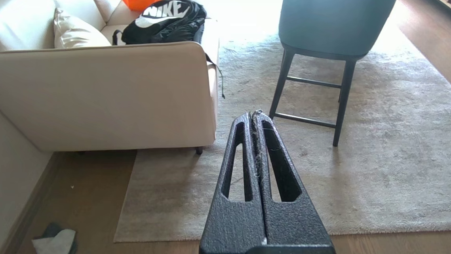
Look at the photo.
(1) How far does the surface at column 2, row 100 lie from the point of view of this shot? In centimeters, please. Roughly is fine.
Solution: About 98 centimeters.
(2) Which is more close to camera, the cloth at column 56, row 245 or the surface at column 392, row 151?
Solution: The cloth at column 56, row 245.
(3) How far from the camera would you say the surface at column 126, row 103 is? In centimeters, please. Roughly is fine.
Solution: About 99 centimeters.
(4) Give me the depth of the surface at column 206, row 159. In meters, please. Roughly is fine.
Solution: About 1.30 meters.
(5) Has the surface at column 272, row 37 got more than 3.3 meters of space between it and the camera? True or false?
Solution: False.
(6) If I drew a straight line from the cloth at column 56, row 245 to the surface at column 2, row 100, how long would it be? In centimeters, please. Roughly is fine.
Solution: About 61 centimeters.
